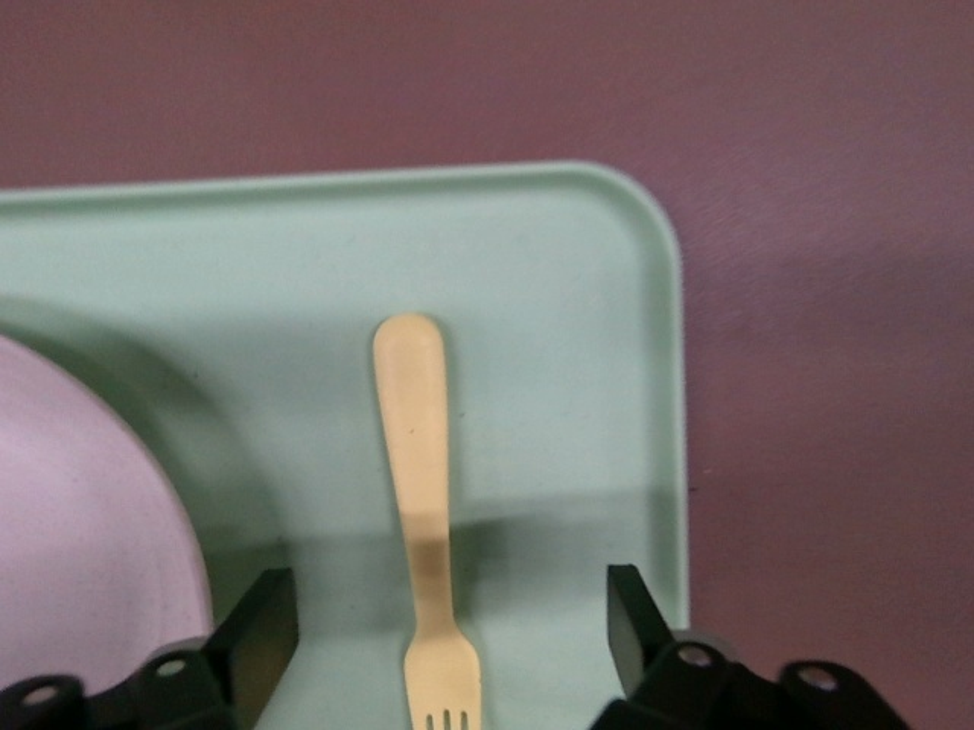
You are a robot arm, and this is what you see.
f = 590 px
need to line the fingers up with the plate at (102, 577), which way, left or right?
left
quick check: the tray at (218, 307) left or right of the tool tip
left
Up or down, and how much, to bring the fingers in line with the tray in the wrist camera picture in inches? No need to be exact.
up by 3
How deep is the plate at (102, 577) relative to the fingertips, in the gripper's pointing direction in inches? No need to be exact. Leave out the unit.
1
In this image, how far are the gripper's fingertips from the fork in inches? No need to be exact. Leave out the unit.
2
